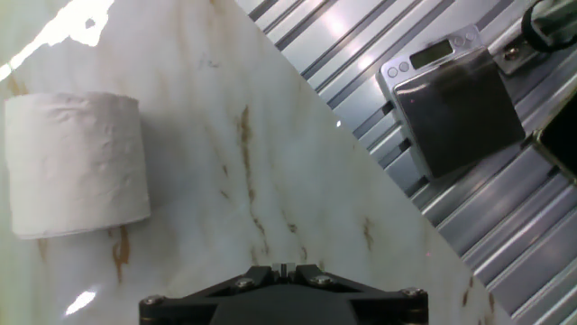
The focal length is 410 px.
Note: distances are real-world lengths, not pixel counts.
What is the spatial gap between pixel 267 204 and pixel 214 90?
0.13 m

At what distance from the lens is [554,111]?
1.367 ft

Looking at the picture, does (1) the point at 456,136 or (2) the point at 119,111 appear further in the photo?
(1) the point at 456,136

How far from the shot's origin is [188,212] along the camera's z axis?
0.41 meters

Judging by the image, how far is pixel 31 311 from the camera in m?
0.41

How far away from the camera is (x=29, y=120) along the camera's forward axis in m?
0.31

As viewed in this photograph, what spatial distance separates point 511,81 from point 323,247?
25.5 cm

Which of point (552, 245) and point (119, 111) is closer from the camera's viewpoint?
point (119, 111)

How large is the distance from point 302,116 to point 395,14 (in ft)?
0.46

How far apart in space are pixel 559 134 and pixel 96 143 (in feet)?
1.41

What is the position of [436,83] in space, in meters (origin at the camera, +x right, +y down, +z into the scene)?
(0.144, -0.074, 0.403)

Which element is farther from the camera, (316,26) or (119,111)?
(316,26)

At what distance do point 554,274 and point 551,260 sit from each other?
0.049ft

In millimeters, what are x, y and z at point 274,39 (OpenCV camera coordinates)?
(-17, -122, 415)

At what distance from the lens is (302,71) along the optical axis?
41.5 cm

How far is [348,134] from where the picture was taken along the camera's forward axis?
41.4cm

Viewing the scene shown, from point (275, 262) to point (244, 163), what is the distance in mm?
104

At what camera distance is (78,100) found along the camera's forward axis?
31.4 cm

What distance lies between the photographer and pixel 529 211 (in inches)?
16.36

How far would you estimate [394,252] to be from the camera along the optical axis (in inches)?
16.22

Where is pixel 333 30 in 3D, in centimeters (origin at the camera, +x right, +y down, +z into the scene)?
(4.3, -13.1, 41.6)
